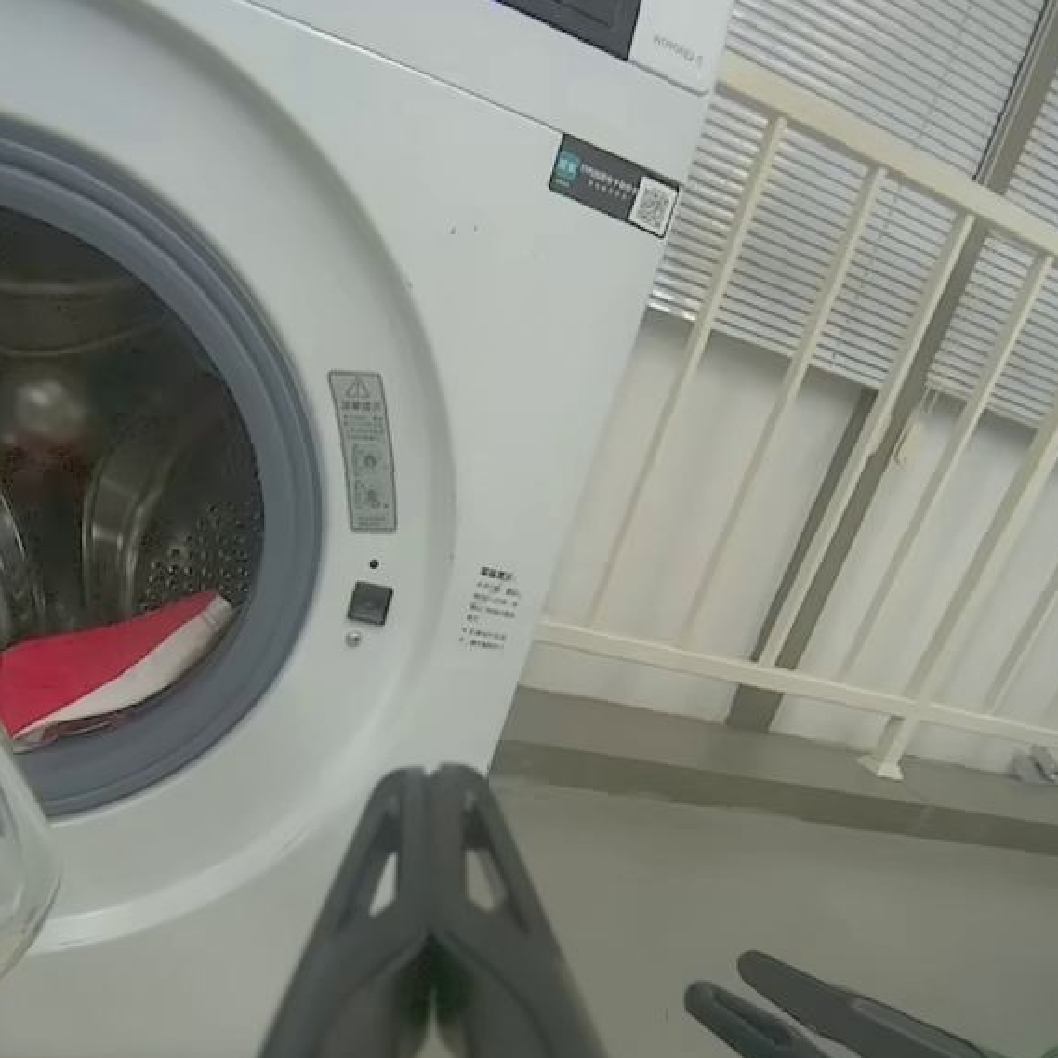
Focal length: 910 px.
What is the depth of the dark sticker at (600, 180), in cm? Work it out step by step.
Actual size ≈ 6.2 cm
Opposite edges: (555, 161), (671, 212)
Apparent size = √((671 - 555)² + (212 - 161)²) = 127 px
Distance = focal length · actual size / apparent size = 910 · 6.2 / 127 = 44.4 cm
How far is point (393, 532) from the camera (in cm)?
47.9
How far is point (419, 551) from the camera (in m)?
0.488
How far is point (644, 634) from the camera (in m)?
1.593
